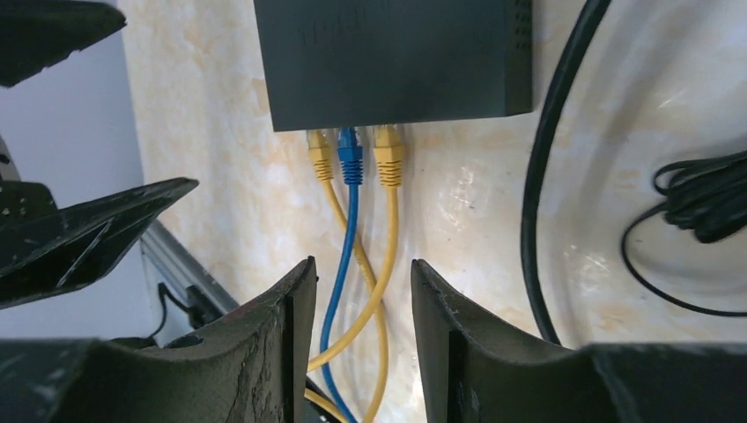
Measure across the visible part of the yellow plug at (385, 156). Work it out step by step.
True size ≈ 1.5 cm
Edge pixels: (374, 156), (403, 156)
Size in the image = 403 − 374 = 29 px
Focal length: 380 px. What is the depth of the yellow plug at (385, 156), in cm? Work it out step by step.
Depth = focal length × true size ÷ size in the image = 380 × 1.5 ÷ 29 = 19.7 cm
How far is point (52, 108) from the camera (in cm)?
50.2
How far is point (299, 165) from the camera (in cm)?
28.1
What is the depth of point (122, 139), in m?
0.577
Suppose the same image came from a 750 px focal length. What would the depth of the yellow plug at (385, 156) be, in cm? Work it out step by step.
Depth = focal length × true size ÷ size in the image = 750 × 1.5 ÷ 29 = 38.8 cm
